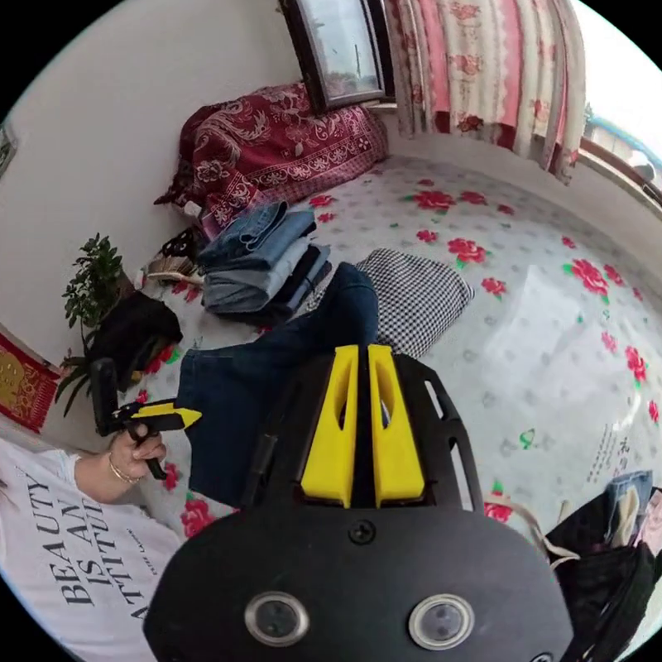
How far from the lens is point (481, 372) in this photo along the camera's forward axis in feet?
1.69

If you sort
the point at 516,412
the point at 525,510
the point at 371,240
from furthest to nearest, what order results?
1. the point at 371,240
2. the point at 516,412
3. the point at 525,510

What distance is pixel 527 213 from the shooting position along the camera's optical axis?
85.9 cm

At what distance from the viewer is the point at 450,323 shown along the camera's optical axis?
0.56m

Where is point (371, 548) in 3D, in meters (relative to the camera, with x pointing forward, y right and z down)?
(0.036, 0.008, 0.047)

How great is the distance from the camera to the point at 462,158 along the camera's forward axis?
3.569ft

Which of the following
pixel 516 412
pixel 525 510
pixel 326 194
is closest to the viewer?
pixel 525 510

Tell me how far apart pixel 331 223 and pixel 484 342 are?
85.6 centimetres

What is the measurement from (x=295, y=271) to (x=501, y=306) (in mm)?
667

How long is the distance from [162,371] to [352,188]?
4.437ft

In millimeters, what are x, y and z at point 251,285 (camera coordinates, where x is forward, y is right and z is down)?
(624, -220, -128)

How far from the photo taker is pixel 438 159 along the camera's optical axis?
1230 millimetres

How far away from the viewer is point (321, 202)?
121.2cm

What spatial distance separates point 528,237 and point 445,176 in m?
0.70

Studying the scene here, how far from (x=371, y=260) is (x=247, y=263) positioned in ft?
1.15

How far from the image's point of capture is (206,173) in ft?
3.24

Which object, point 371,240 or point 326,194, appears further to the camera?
point 326,194

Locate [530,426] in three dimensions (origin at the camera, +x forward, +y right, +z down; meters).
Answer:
(0.403, 0.485, 0.226)

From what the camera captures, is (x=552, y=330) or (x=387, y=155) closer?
(x=552, y=330)

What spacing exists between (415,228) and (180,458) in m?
1.22

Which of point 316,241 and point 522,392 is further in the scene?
point 316,241

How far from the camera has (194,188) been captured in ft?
3.62

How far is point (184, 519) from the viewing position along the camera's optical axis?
474mm
